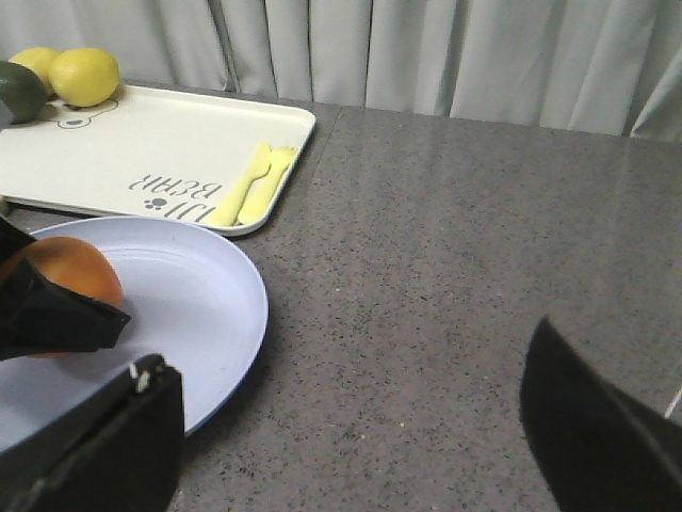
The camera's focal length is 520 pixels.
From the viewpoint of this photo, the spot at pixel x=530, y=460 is 306 millimetres away.
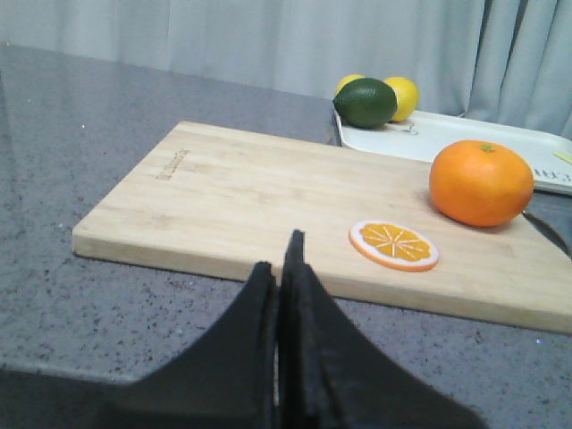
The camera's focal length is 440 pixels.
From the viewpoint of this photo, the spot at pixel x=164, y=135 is 470 millimetres away.
